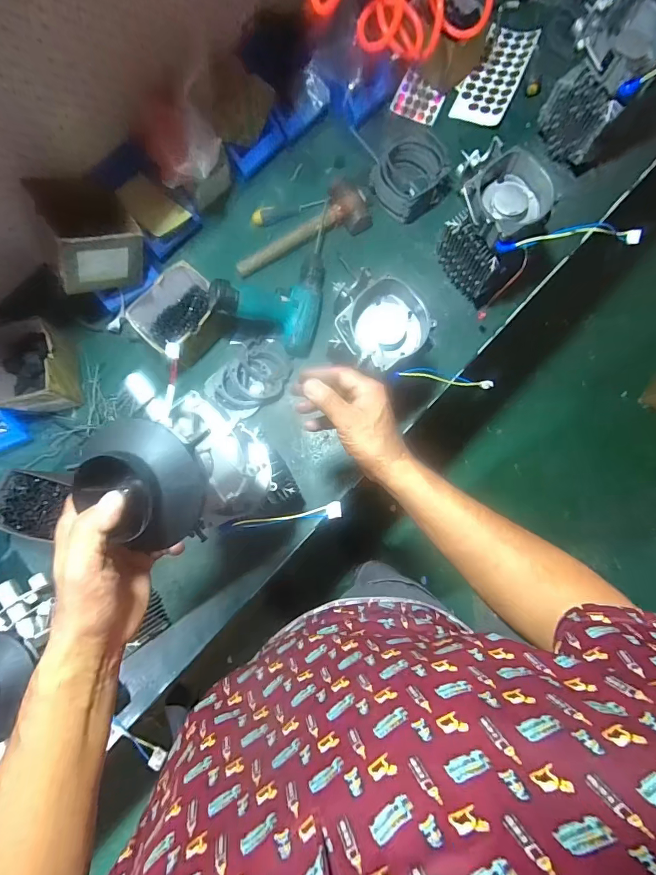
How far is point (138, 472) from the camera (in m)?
0.275
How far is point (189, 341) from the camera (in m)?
0.698
